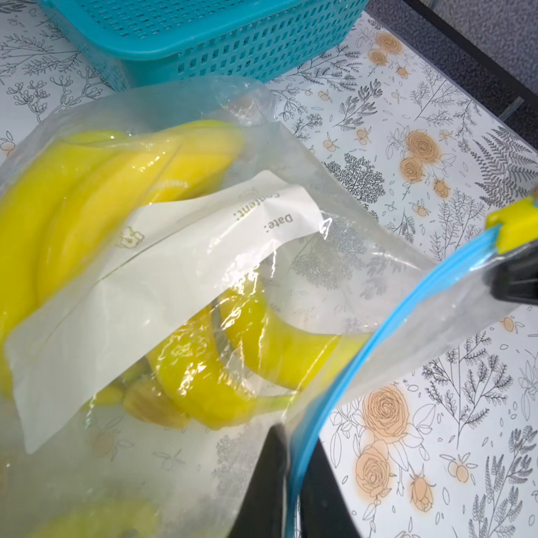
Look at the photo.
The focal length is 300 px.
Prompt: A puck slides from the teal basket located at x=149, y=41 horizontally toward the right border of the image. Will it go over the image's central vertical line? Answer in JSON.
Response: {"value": "yes"}

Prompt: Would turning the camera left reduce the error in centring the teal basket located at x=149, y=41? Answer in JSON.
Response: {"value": "yes"}

